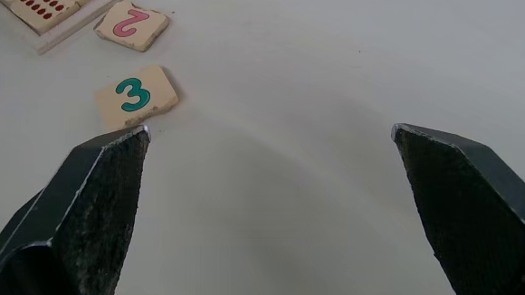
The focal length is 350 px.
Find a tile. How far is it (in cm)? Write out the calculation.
Location: (145, 93)
Edge pixels: (100, 114), (169, 83)
Apparent size = sqrt((169 - 100)**2 + (114 - 83)**2) = 76 px
Physical size ~ 3.6 cm
Depth = focal length * physical size / apparent size = 350 * 3.6 / 76 = 16.6 cm
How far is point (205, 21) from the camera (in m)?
0.200
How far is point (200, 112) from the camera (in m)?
0.165
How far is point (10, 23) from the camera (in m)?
0.211
